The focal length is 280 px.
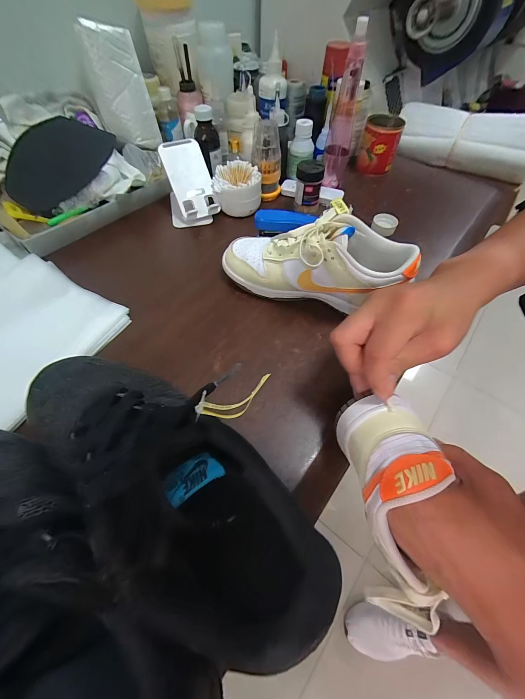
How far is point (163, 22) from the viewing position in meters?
0.516

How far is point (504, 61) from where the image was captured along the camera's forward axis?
131.8 cm

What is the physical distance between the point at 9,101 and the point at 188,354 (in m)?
0.492

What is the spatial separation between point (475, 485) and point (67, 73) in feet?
2.610

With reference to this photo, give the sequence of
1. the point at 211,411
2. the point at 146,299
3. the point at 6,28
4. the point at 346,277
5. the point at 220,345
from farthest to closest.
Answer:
the point at 6,28 > the point at 146,299 > the point at 220,345 > the point at 346,277 > the point at 211,411

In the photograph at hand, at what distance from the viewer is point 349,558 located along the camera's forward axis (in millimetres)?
848

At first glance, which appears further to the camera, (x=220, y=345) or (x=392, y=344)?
(x=220, y=345)

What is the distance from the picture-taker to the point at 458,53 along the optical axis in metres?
0.659

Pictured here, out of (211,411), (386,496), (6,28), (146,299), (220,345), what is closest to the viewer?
(211,411)

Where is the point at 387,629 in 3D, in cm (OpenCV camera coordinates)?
(32.3, 72.5, 72.1)

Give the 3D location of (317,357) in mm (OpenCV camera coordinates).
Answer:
(67, 9, 340)

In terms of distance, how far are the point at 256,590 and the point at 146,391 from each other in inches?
6.12

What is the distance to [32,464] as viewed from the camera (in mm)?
202

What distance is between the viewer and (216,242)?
45.5 centimetres

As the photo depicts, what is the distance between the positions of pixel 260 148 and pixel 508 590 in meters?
0.580

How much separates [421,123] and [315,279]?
1.967 feet

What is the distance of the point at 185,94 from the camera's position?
534mm

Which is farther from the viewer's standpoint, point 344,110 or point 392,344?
point 344,110

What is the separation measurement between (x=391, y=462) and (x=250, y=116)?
55.6 cm

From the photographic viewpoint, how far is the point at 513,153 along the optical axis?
58.2cm

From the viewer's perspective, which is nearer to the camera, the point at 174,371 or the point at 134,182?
the point at 174,371

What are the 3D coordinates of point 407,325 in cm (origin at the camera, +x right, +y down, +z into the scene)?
(10.7, -1.8, 20.5)

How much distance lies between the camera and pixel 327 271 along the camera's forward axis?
0.313 meters
